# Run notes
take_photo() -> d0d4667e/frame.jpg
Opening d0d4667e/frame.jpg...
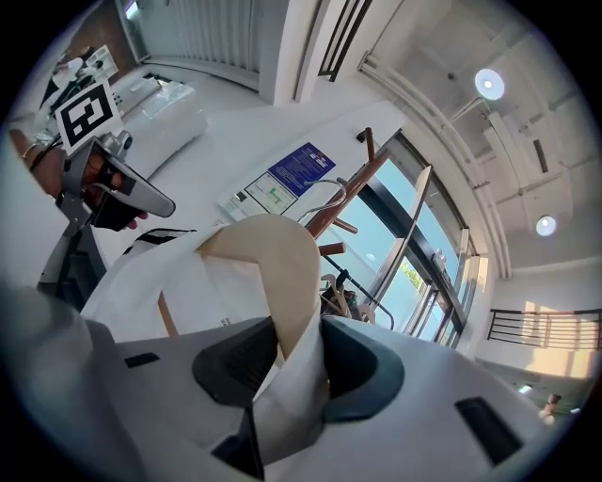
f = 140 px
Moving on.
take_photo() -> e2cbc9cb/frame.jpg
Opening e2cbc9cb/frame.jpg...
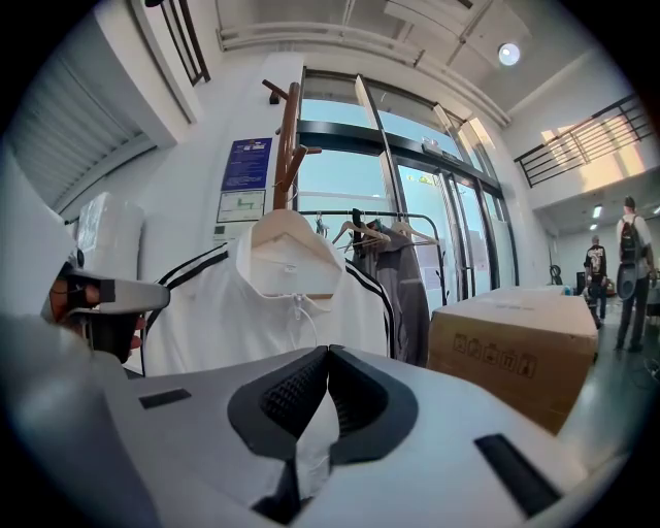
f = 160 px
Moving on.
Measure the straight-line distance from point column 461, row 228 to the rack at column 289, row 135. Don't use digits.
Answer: Two hundred fourteen centimetres.
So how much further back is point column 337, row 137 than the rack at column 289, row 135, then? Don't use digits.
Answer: One hundred one centimetres.
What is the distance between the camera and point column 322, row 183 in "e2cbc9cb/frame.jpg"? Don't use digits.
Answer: One hundred thirty-four centimetres.
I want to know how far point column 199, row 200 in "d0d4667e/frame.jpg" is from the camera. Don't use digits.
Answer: Seventy-eight centimetres.
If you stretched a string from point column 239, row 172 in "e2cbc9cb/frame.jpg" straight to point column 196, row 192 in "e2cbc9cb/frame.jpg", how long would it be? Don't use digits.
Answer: Thirty-two centimetres.
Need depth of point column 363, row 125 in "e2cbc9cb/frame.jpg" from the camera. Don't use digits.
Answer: One hundred fifty-six centimetres.
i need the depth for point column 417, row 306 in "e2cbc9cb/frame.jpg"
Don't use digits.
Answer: Sixty-seven centimetres.
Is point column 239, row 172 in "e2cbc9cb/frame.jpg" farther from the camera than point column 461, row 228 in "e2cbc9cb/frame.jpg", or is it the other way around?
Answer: Point column 461, row 228 in "e2cbc9cb/frame.jpg".
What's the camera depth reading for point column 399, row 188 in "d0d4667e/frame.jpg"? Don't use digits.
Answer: One hundred eighty centimetres.
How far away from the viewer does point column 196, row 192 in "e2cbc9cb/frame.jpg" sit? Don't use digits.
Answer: Seventy-eight centimetres.
